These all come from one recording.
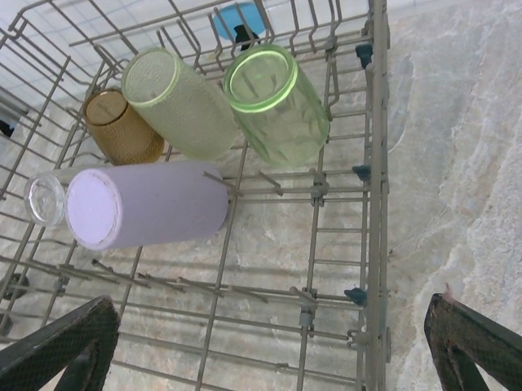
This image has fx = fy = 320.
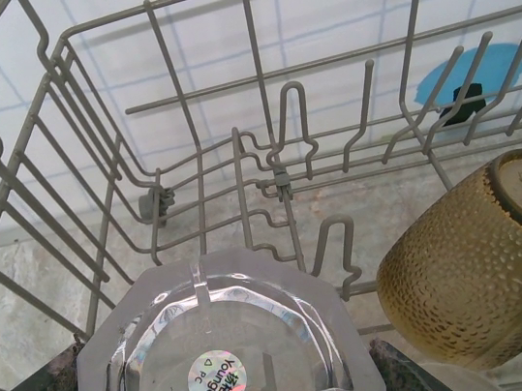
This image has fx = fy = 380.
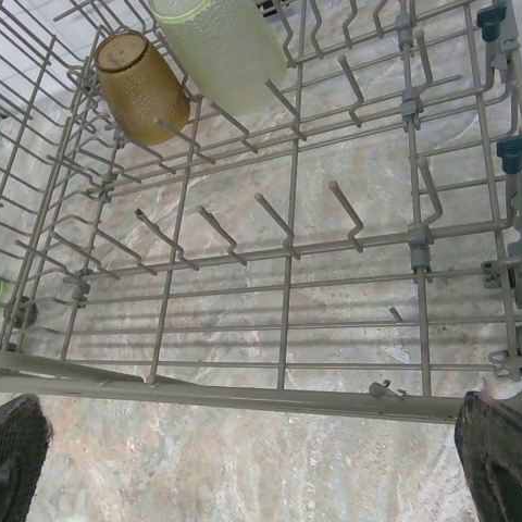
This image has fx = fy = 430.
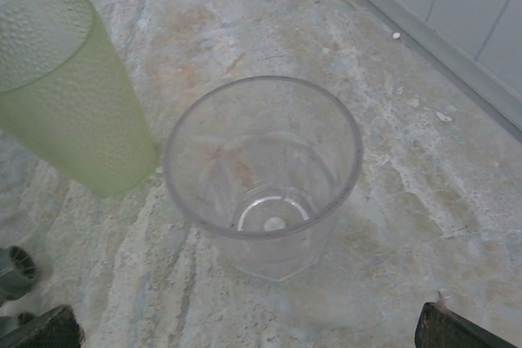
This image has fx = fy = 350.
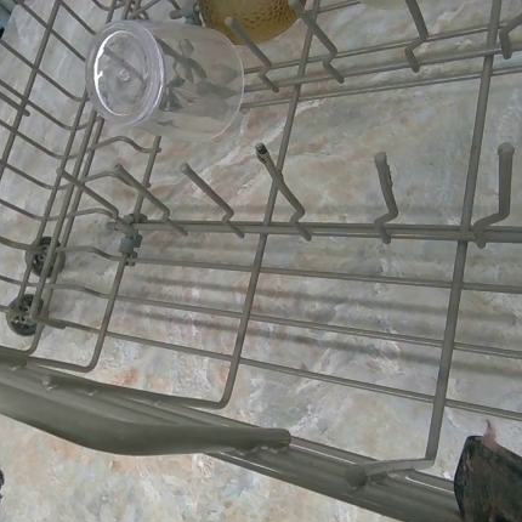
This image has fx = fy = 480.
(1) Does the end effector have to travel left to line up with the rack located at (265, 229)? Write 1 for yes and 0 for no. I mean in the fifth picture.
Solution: 0
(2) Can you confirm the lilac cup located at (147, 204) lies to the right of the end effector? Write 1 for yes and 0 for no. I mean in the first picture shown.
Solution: 0
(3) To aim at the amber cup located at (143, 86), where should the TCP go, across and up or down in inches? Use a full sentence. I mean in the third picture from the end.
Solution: In the wrist camera view, aligning the jaws with the amber cup located at (143, 86) takes a move of 3.5 inches left and 1.9 inches up.
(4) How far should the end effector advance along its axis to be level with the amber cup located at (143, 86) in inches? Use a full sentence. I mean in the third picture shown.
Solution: Projected onto the approach axis, the distance from the fingertips to the amber cup located at (143, 86) comes to 12.5 inches.
